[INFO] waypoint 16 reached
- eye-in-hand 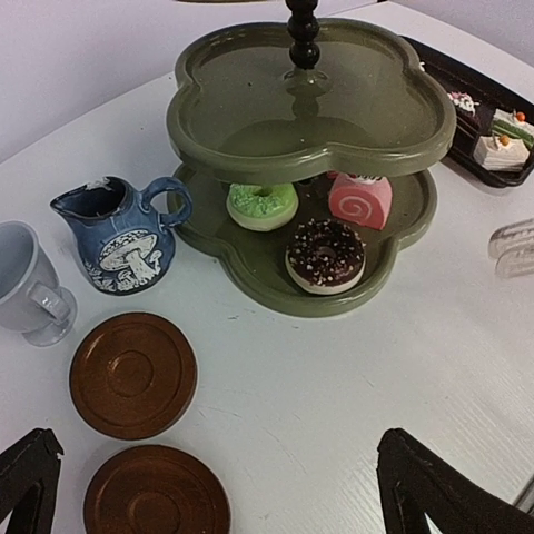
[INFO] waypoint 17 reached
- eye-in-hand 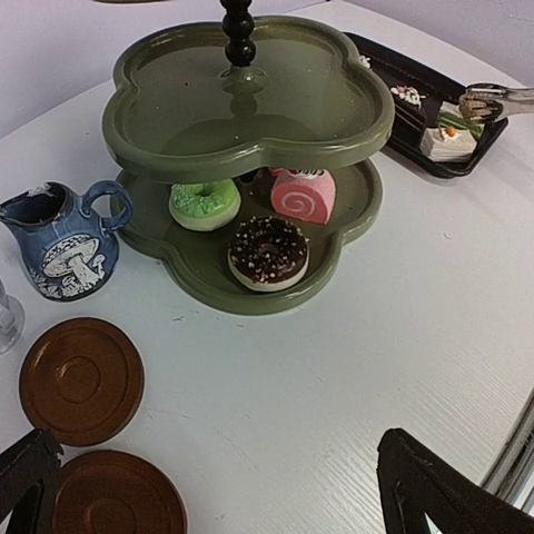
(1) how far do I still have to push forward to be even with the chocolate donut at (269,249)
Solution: Roughly 0.221 meters ahead of the tips.
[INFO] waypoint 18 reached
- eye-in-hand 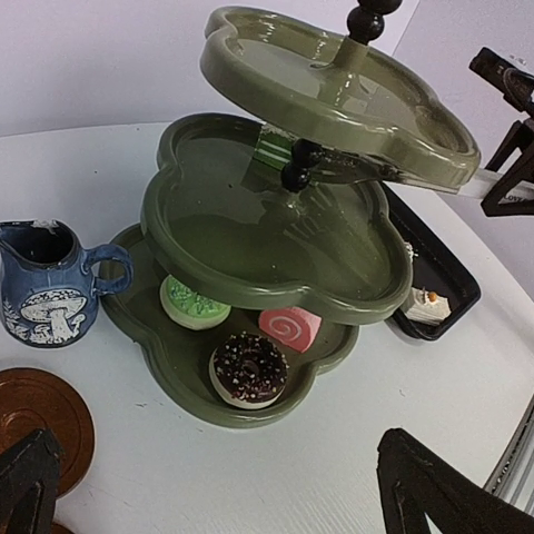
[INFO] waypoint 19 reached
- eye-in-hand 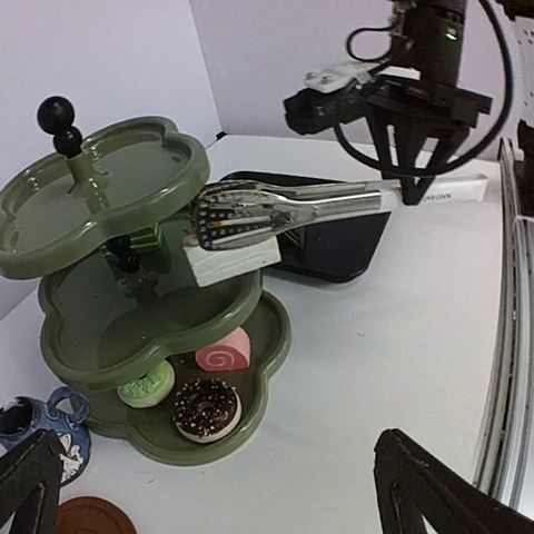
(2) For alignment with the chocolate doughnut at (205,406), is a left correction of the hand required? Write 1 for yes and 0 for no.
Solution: 1
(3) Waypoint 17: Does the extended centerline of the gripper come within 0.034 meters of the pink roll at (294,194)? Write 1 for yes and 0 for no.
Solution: 0
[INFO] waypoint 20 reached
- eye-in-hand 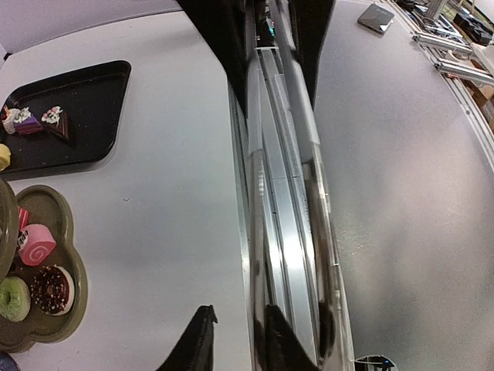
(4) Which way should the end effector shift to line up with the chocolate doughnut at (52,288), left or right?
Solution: Confirmed: left.
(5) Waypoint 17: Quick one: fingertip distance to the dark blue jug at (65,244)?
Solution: Estimated at 0.246 meters.
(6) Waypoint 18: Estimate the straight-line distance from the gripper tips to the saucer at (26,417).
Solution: That's about 0.225 meters.
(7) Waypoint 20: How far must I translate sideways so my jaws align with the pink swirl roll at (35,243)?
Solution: About 0.282 meters left.
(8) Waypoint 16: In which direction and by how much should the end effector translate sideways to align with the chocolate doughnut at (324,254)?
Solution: Something like 0.084 meters right.
